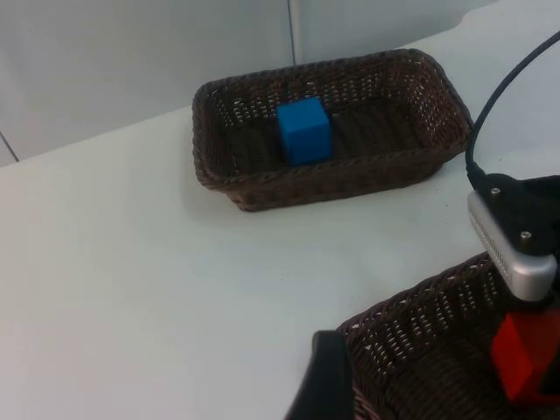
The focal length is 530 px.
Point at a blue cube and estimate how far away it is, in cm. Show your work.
Location: (302, 118)
Opposite edges: (282, 136), (329, 127)
Apparent span = √((329 − 282)² + (136 − 127)²) = 48 px
Actual span ≈ 5.3 cm
Distance from the camera = focal length × actual span / apparent span = 530 × 5.3 / 48 = 58.5 cm
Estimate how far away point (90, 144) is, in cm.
71.2
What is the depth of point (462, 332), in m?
0.467
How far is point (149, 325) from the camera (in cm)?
51.7
